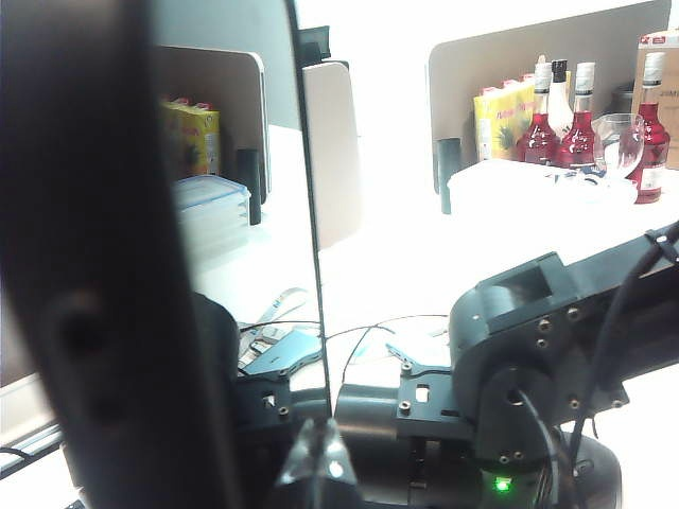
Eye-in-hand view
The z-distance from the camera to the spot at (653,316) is 20 centimeters.
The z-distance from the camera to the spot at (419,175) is 136 centimeters.
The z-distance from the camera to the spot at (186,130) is 72 centimeters.
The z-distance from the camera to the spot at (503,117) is 106 centimeters.
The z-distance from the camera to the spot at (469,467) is 24 centimeters.
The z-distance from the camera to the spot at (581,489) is 41 centimeters.
